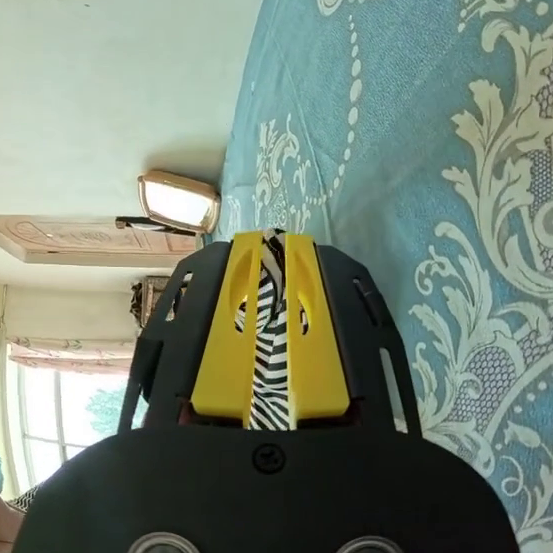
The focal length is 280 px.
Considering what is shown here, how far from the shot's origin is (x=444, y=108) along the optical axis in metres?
0.10

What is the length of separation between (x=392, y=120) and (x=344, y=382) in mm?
140

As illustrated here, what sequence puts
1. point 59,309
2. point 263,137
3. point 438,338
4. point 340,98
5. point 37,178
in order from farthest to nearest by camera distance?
point 59,309
point 37,178
point 263,137
point 340,98
point 438,338

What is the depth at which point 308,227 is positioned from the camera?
0.872ft

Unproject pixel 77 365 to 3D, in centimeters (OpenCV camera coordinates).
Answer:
(-206.6, 99.2, 244.3)

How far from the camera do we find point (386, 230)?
152 mm

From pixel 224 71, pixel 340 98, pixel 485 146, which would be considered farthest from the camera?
pixel 224 71

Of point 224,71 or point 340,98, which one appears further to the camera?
point 224,71

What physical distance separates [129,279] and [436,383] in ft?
8.71

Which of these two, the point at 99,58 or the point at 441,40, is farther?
the point at 99,58

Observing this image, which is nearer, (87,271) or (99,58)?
(99,58)

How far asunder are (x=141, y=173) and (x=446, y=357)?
1.04 metres

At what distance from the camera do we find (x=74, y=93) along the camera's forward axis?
0.50 m

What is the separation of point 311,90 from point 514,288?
247 millimetres

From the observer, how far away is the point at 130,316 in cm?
276.4

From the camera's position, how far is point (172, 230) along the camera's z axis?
138.9 cm

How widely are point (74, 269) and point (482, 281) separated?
2601 millimetres

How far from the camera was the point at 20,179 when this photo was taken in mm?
783

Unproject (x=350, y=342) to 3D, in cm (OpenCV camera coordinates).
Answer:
(2.0, 1.9, 7.6)

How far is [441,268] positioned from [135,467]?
13.0cm

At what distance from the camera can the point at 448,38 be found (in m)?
0.08

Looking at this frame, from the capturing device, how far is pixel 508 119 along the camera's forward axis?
6.9 cm

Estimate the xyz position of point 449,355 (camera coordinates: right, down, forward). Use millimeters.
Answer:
(77, 37, 110)
